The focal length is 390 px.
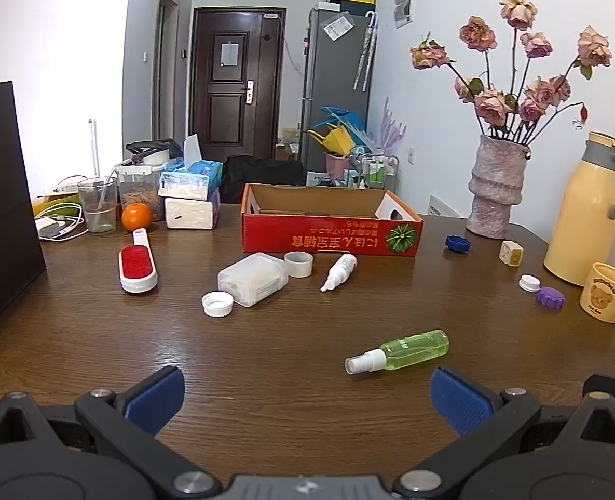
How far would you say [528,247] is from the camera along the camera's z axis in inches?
33.93

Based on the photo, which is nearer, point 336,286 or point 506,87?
point 336,286

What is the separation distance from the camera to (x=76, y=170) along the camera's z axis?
2751 millimetres

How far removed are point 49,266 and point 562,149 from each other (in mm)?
1287

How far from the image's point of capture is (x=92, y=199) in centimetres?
69.8

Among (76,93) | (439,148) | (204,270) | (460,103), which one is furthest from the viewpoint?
(76,93)

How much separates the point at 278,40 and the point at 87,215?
15.170 ft

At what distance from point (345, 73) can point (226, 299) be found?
3113 mm

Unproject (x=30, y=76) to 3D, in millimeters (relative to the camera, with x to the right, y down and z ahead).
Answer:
(-2287, -1480, 2375)

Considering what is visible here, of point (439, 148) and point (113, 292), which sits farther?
point (439, 148)

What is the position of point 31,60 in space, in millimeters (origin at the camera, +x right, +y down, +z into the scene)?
(-2270, -1609, 2321)

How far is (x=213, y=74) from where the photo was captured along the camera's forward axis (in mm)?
4596

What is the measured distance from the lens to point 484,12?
1.277m

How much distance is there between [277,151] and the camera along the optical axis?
4.894 m

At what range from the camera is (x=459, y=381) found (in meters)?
0.117

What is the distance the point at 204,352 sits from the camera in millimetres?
426

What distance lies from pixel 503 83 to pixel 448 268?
3.162 ft

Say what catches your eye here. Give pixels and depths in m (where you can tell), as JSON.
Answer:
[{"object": "small dropper bottle", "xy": [340, 271], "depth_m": 0.593}, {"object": "red cardboard box", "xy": [331, 234], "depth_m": 0.693}, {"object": "clear plastic container", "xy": [252, 278]}, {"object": "white bottle cap", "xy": [218, 303], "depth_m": 0.501}]
